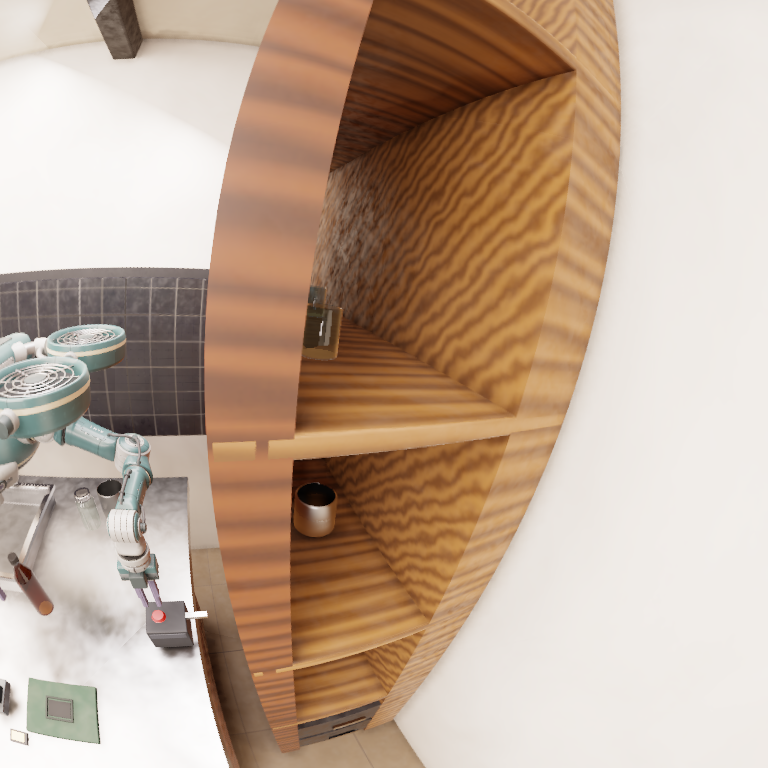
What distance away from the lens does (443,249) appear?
1.903 feet

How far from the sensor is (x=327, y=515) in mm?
794

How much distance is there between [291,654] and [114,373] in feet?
4.245

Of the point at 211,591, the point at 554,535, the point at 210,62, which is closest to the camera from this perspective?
the point at 554,535

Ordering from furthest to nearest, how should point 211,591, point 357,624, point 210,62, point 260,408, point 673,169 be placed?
point 211,591 > point 210,62 > point 357,624 > point 673,169 > point 260,408

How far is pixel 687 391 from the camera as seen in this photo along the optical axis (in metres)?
0.337

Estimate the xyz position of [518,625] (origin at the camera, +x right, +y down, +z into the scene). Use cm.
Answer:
(28.8, 51.8, 56.8)

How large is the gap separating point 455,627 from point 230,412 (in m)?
0.783

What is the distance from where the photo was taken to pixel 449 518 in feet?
1.864

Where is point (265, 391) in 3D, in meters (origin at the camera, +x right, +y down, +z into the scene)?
(-0.099, 0.006, 0.275)

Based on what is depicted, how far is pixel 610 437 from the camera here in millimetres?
448

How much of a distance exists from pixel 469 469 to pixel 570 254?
1.173ft

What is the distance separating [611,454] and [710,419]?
0.172 m

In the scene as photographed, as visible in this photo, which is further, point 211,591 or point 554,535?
point 211,591

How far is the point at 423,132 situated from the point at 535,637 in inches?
43.58

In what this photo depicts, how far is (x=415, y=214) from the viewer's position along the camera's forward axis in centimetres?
65.5

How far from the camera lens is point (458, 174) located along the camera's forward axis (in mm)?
529

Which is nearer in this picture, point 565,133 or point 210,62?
point 565,133

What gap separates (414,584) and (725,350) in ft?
2.351

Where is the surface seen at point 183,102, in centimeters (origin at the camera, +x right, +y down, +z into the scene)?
(-86.6, -121.6, 94.1)

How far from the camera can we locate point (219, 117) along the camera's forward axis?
1.050 meters

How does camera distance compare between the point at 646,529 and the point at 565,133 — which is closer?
the point at 565,133

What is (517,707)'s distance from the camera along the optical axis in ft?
1.683
